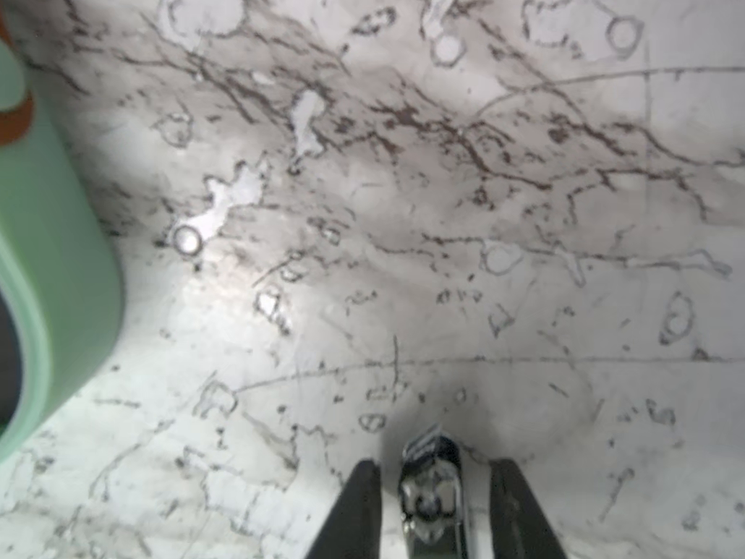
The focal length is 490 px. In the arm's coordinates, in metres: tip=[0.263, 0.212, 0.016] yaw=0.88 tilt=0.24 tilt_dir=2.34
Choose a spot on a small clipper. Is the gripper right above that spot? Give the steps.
Small clipper: at (428, 488)
Going straight down, the gripper lands at: (441, 496)
Offset right in the image ≈ -0.003 m
Offset up in the image ≈ 0.003 m
Image right, in the arm's axes = (cos(yaw), sin(yaw)) = (cos(0.88), sin(0.88)) = (0.637, 0.771)
Image up, in the arm's axes = (-sin(yaw), cos(yaw)) = (-0.771, 0.637)
Move = offset right × image right + offset up × image up = -0.003 × (0.637, 0.771) + 0.003 × (-0.771, 0.637) = (-0.004, 0.000) m
New position = tip + move = (0.263, 0.212) + (-0.004, 0.000) = (0.259, 0.212) m
Length of the move = √((-0.004)² + 0.000²) = 0.004 m
Lined up (within 0.02 m)? 0.004 < 0.02, so yes
